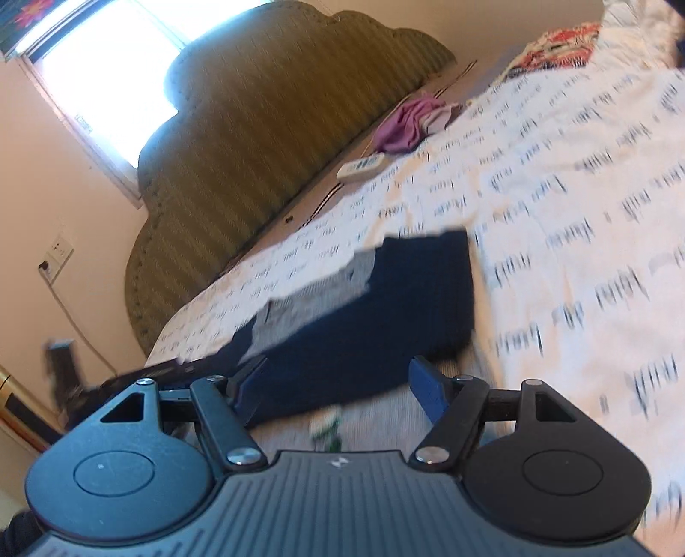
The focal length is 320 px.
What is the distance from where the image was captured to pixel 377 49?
4.040ft

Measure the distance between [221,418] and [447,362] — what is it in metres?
0.168

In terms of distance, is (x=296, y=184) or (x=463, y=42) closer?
(x=296, y=184)

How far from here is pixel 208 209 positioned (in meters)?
1.030

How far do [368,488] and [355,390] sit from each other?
197 millimetres

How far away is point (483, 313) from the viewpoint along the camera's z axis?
0.212 m

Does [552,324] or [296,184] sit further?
[296,184]

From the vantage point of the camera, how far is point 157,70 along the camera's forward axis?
907mm

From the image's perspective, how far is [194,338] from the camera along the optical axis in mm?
641

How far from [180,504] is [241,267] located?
69.5cm

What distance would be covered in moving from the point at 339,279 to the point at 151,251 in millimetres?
868

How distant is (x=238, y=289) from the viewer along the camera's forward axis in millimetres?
657

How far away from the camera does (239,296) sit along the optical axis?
0.618m

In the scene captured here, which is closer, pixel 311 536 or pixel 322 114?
pixel 311 536

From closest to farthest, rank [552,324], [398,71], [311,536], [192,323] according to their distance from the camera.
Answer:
[311,536] → [552,324] → [192,323] → [398,71]

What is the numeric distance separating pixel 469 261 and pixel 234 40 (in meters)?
1.316

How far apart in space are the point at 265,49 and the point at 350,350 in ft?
4.278

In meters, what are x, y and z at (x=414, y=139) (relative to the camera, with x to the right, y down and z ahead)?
(0.182, -0.373, 0.720)

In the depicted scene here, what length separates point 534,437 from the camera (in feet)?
0.186

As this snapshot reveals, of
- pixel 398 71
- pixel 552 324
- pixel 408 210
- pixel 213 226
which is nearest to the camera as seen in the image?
pixel 552 324

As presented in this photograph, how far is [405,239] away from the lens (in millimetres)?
351

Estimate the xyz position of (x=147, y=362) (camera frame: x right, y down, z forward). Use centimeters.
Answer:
(-53.8, 20.3, 76.3)

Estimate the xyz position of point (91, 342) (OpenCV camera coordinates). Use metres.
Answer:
(-0.887, 0.186, 0.879)
